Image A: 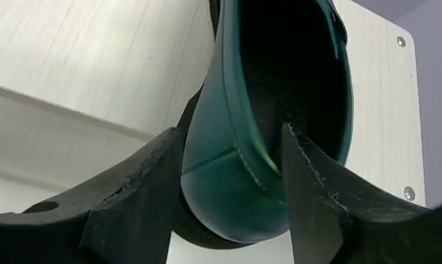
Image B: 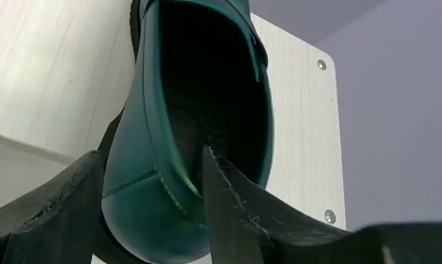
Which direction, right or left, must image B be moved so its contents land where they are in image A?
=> right
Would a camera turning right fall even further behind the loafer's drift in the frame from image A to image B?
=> yes
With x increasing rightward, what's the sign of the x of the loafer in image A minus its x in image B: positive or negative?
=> positive
